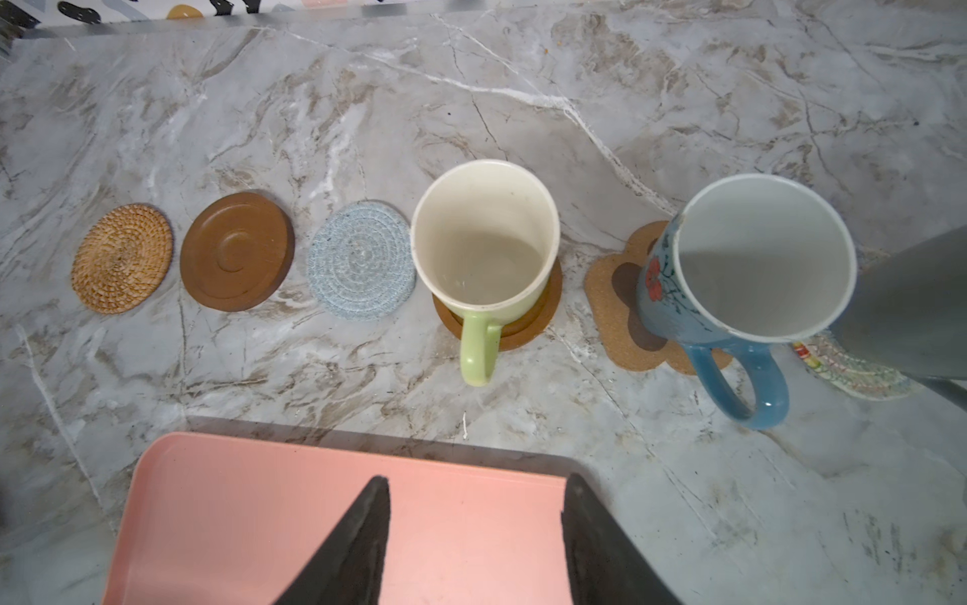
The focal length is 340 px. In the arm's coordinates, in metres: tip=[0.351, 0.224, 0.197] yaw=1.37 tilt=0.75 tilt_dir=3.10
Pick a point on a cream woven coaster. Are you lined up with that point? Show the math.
Cream woven coaster: at (122, 259)
Where the gripper would land, going straight down: (507, 433)
Error right in the picture ≈ -0.377 m
Error up in the picture ≈ 0.153 m
Picture right, in the arm's axes = (cos(yaw), sin(yaw)) = (cos(1.37), sin(1.37)) = (0.199, 0.980)
Picture up, in the arm's axes = (-sin(yaw), cos(yaw)) = (-0.980, 0.199)
Move = error right × picture right + error up × picture up = -0.377 × (0.199, 0.980) + 0.153 × (-0.980, 0.199) = (-0.225, -0.339) m
New position = tip + move = (0.351, 0.224) + (-0.225, -0.339) = (0.126, -0.115) m
Length of the move = √((-0.225)² + (-0.339)²) = 0.407 m
Lined up (within 0.02 m)? 0.407 ≥ 0.02, so no
